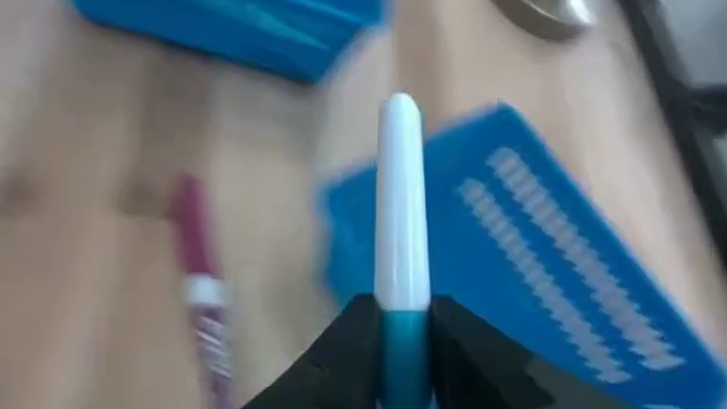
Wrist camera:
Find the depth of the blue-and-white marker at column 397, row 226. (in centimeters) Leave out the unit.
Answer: 11.6
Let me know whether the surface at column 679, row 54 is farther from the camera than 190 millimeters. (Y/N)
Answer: Y
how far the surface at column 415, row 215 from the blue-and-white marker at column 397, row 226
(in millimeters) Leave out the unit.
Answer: 6
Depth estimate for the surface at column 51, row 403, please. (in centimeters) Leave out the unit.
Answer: 15.6
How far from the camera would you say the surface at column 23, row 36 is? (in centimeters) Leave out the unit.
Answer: 21.6
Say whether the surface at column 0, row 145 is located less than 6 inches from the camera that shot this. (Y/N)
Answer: N
